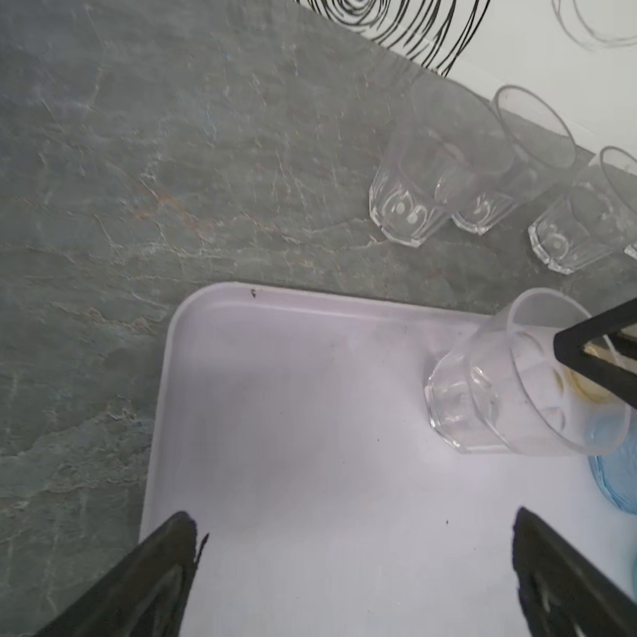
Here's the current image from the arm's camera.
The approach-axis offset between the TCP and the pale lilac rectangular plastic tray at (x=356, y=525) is 7.1 centimetres.
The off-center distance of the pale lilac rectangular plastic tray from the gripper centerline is 0.2 centimetres to the right.
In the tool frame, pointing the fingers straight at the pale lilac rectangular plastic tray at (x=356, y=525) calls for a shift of 0.2 centimetres to the right and 9.8 centimetres down.
